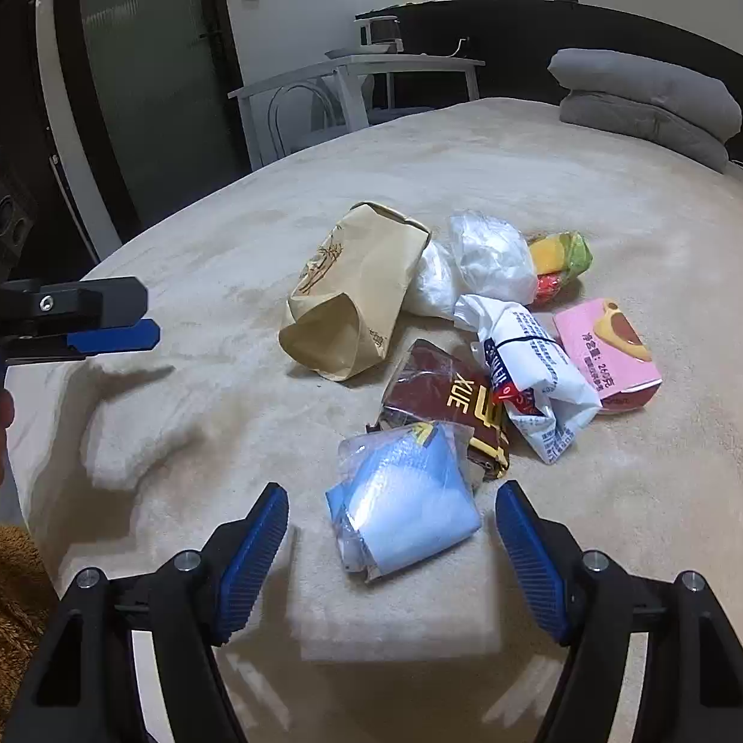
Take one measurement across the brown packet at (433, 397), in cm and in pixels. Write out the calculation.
Actual size: about 5.4 cm
Edges: (391, 378), (507, 432)
Size in pixels = sqrt((507 - 391)^2 + (432 - 378)^2) = 128 px
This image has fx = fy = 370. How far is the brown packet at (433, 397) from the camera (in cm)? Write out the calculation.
Depth = focal length * actual size / size in pixels = 370 * 5.4 / 128 = 15.6 cm
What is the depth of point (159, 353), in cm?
21.8
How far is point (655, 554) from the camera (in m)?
0.111
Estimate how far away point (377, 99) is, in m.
1.550
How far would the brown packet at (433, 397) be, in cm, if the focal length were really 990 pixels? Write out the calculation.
Depth = focal length * actual size / size in pixels = 990 * 5.4 / 128 = 41.8 cm
